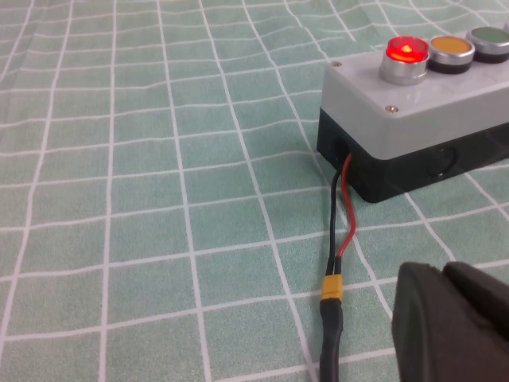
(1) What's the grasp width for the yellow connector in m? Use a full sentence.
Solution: The span of the yellow connector from edge to edge is 0.010 m.
